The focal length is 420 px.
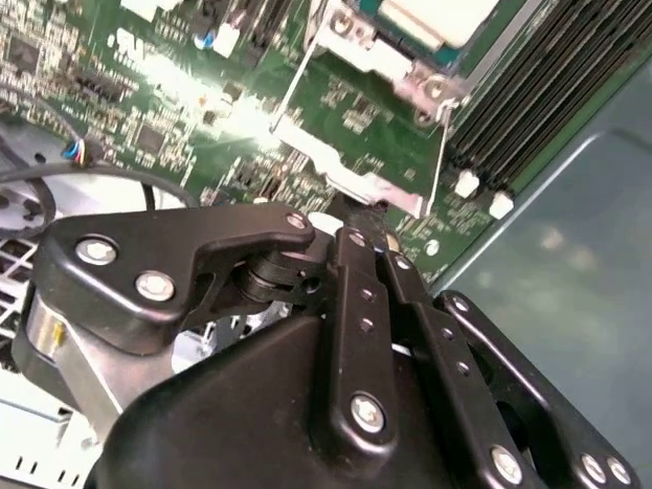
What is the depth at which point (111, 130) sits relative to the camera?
0.612ft

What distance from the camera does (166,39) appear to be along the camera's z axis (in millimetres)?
166

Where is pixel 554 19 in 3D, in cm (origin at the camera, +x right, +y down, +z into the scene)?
(8.8, -8.7, 16.0)

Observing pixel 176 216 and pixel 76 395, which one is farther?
pixel 176 216

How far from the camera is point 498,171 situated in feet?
0.631

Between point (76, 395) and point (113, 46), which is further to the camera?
point (113, 46)

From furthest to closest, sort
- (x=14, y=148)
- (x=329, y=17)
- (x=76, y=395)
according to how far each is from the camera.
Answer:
(x=14, y=148) > (x=329, y=17) > (x=76, y=395)

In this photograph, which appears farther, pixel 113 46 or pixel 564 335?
pixel 564 335

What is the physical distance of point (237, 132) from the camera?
187 millimetres

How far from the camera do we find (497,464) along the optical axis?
65mm

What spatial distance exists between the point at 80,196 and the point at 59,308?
0.179m

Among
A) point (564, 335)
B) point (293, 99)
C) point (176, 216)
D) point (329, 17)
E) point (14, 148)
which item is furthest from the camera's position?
point (564, 335)

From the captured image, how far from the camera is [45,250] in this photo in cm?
6.6

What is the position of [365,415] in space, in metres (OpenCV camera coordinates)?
(0.006, 0.026, 0.062)

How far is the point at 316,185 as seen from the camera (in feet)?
0.660

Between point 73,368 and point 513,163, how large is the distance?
0.607ft

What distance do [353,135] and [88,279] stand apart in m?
0.143

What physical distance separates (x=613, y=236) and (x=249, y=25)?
0.522 ft

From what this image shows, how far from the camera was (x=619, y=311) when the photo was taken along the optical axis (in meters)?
0.214

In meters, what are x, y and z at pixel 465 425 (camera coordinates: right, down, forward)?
(0.023, 0.031, 0.070)

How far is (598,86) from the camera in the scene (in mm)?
173

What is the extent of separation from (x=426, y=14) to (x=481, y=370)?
127 millimetres

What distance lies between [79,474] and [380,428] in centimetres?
19.6
